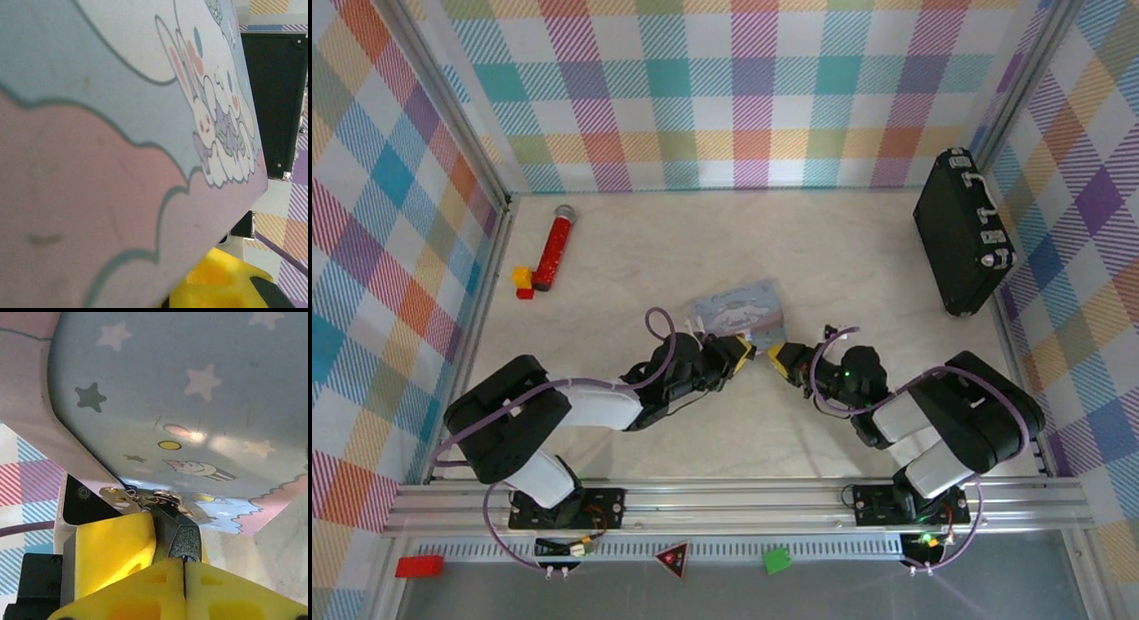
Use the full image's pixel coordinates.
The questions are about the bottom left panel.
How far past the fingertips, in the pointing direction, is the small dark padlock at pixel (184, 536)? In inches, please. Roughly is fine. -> 1 inch
